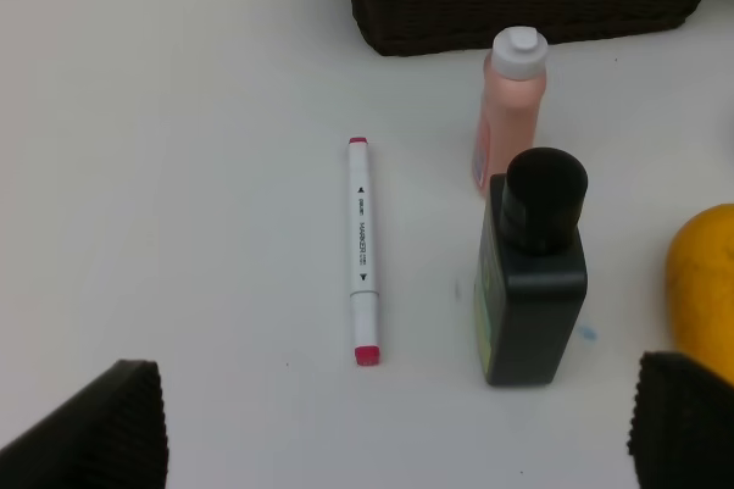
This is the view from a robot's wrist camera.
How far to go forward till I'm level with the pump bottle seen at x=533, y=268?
0.164 m
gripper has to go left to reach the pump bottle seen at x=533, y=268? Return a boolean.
False
